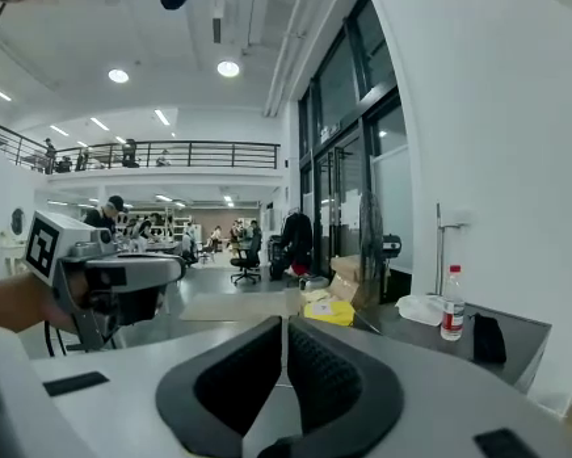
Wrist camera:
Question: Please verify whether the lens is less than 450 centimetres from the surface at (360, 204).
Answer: yep

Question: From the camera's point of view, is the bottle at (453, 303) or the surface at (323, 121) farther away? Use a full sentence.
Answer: Of the surface at (323, 121) and the bottle at (453, 303), the more distant from the viewpoint is the surface at (323, 121).

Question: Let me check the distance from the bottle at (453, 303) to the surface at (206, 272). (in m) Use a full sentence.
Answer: Measured point to point, the bottle at (453, 303) and the surface at (206, 272) are 4.557 metres apart.

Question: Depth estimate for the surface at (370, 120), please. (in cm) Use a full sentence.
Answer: In camera coordinates, the surface at (370, 120) has a depth of 200.8 centimetres.

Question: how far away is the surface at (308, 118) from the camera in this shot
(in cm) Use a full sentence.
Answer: The surface at (308, 118) appears at a camera distance of 387.1 centimetres.

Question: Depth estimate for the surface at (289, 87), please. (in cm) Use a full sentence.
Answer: Measured from the camera, the surface at (289, 87) is 377.8 centimetres away.

